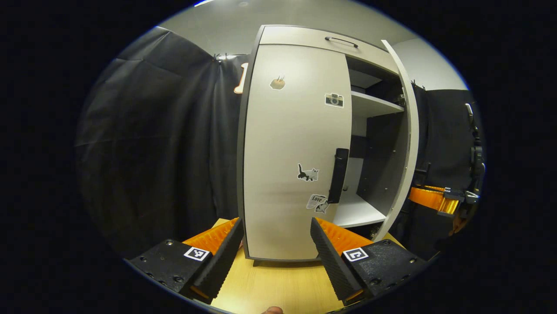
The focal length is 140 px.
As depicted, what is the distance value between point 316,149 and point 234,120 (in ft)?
2.52

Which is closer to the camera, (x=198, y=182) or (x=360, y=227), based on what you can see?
(x=360, y=227)

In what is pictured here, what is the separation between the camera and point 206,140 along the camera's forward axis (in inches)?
34.08

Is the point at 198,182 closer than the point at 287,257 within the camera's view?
No

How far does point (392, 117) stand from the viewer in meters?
0.38

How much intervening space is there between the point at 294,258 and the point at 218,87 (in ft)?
4.06

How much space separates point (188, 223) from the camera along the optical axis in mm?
662

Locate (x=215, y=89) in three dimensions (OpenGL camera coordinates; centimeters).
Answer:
(-47.2, 59.6, -85.4)

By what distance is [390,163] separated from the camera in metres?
0.40

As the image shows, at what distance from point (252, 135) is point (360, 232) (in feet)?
2.25

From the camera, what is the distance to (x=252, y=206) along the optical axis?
0.34 m

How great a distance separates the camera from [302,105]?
0.953 ft

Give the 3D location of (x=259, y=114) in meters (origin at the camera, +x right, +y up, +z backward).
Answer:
(-0.043, 0.113, -0.297)

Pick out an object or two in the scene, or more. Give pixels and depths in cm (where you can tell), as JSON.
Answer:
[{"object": "table", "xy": [278, 283]}, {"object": "pale shoe cabinet", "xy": [300, 37]}, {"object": "black vertical handle", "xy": [338, 175], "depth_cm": 27.7}]

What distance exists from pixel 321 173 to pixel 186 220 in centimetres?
84.7

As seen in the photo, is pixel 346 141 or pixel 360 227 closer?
pixel 346 141

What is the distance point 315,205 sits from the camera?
1.086 ft

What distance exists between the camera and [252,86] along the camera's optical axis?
0.28m
